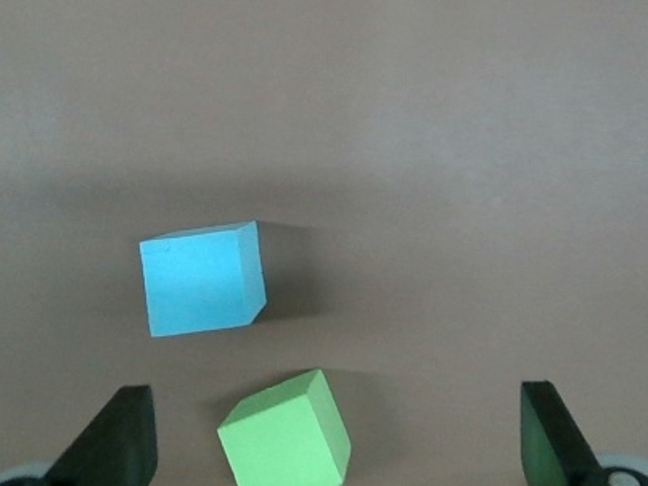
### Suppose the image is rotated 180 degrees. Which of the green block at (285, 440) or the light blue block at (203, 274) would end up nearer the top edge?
the green block

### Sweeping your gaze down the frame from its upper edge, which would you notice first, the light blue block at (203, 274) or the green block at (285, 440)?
the light blue block

